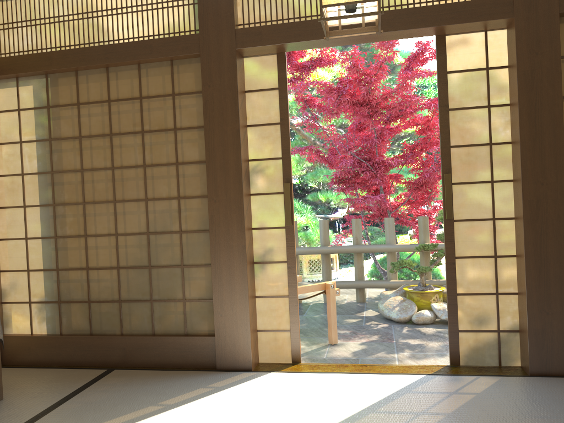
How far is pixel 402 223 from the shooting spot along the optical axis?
6.65 meters

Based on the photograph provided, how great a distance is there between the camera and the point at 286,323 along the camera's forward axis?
11.6 feet

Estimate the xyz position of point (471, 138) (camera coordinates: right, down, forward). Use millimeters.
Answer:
(1267, -489, 3272)

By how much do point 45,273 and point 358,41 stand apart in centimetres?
290

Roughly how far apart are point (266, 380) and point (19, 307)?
2.10 meters

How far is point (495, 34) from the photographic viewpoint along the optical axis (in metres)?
3.23

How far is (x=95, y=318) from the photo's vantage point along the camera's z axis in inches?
146

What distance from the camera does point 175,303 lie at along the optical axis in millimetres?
3583

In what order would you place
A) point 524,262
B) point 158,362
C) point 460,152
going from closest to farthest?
point 524,262 → point 460,152 → point 158,362

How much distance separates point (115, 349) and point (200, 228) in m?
1.11

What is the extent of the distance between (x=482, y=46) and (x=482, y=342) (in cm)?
198

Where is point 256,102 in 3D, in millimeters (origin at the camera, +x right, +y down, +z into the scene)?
(-182, -793, 3543)

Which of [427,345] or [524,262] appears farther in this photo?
[427,345]

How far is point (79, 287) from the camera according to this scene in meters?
3.73

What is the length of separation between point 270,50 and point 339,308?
3308mm

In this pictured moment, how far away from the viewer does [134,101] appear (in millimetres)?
3606

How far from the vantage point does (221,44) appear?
3372 mm

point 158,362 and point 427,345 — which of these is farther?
point 427,345

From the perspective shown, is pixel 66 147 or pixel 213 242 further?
pixel 66 147

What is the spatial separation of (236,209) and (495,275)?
180cm

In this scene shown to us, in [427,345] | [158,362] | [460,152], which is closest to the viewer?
[460,152]

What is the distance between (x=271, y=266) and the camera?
355 centimetres

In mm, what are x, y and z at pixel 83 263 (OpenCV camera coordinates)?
(-1507, 396, 3718)
